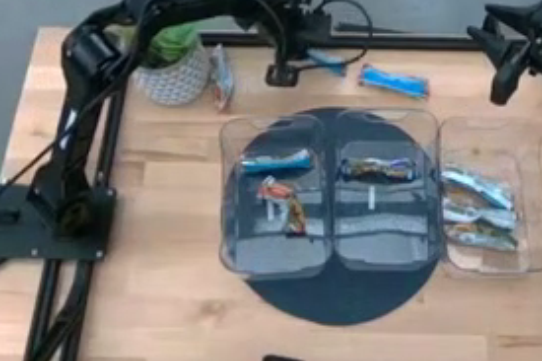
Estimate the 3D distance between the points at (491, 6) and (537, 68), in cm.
11.1
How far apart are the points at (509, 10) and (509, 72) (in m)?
0.114
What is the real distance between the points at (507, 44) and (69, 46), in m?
0.545
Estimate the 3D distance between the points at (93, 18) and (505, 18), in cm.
53.9
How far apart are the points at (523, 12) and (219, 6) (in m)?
0.410
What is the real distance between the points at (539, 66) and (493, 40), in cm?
6.6
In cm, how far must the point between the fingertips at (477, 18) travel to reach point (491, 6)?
2.4
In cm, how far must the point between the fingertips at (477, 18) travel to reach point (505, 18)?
3.8
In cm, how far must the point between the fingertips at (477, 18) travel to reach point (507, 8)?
4.0
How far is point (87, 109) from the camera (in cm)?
82.3
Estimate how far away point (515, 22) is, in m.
0.846
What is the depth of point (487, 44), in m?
0.815
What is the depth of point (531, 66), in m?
0.804
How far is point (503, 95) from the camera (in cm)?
77.8
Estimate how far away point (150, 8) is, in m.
0.784
